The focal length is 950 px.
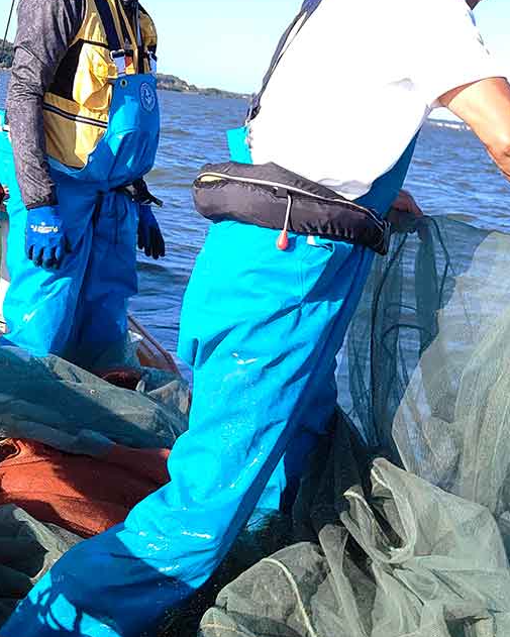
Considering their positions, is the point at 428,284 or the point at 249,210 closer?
the point at 249,210

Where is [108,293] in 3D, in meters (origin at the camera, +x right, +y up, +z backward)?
(-0.69, 0.12, -4.59)

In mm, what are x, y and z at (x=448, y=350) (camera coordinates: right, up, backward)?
(667, -111, -3221)

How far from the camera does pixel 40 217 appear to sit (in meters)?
4.01

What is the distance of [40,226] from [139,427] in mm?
940

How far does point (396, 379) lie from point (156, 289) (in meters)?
8.41

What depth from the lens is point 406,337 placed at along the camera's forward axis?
3415 millimetres

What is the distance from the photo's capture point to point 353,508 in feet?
9.54

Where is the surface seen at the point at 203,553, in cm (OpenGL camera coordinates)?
(-15, -67, -272)

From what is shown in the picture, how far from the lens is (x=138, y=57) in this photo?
4244 mm

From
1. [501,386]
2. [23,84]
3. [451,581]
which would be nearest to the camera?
[451,581]

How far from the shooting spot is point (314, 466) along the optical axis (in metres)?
3.32

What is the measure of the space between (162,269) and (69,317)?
8.47 metres

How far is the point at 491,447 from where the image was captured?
297 centimetres

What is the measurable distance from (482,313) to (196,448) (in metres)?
1.11

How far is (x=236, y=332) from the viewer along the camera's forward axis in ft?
8.81

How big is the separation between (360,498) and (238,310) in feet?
2.38

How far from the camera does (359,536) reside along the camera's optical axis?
2.82m

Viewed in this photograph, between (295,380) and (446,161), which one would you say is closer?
(295,380)

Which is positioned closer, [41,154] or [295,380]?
[295,380]

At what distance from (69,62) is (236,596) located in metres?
2.45

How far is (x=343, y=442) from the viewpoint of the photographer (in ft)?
10.8

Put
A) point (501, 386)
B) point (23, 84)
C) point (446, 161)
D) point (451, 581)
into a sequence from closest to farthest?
point (451, 581) < point (501, 386) < point (23, 84) < point (446, 161)
